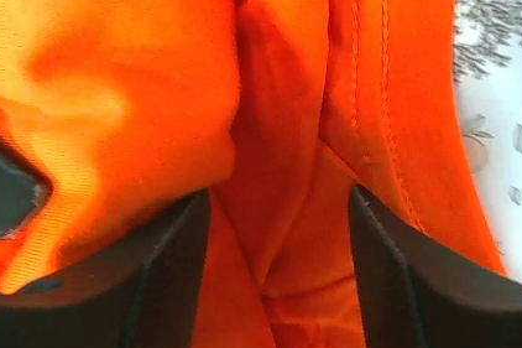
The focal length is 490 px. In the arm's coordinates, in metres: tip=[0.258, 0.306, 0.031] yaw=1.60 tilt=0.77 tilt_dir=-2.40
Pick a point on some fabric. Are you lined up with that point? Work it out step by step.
Fabric: pixel (189, 10)
Going straight down, the gripper lands at: (277, 195)
Gap right in the image ≈ 0.001 m
Gap up in the image ≈ 0.057 m
Image right, in the arm's axes = (cos(yaw), sin(yaw)) = (cos(1.60), sin(1.60)) = (-0.029, 1.000)
Image up, in the arm's axes = (-sin(yaw), cos(yaw)) = (-1.000, -0.029)
Move = gap right * image right + gap up * image up = 0.001 * (-0.029, 1.000) + 0.057 * (-1.000, -0.029) = (-0.057, -0.001) m
Target = tip + move = (0.258, 0.306) + (-0.057, -0.001) = (0.201, 0.305) m
Distance to move = sqrt((-0.057)^2 + (-0.001)^2) = 0.057 m
Lined up (within 0.02 m)? 0.057 >= 0.02, so no
